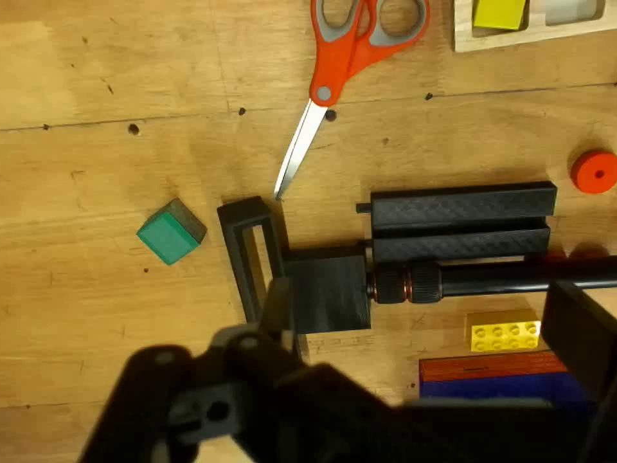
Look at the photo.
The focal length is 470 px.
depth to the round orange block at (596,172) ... 37.1 cm
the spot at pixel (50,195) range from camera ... 41.7 cm
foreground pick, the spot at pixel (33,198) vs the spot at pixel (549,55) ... the spot at pixel (549,55)
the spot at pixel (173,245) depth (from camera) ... 38.9 cm
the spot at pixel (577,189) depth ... 39.0 cm
